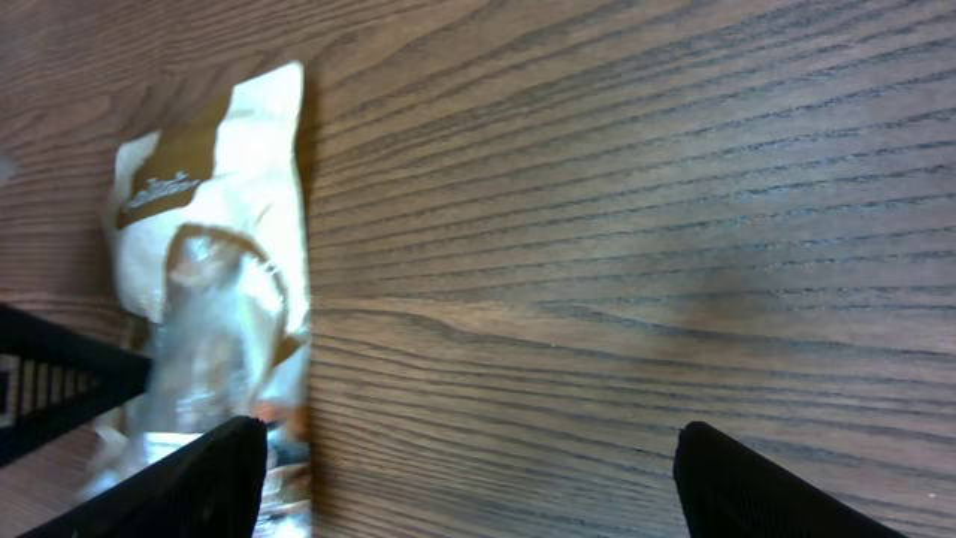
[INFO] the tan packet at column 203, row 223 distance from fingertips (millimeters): 176
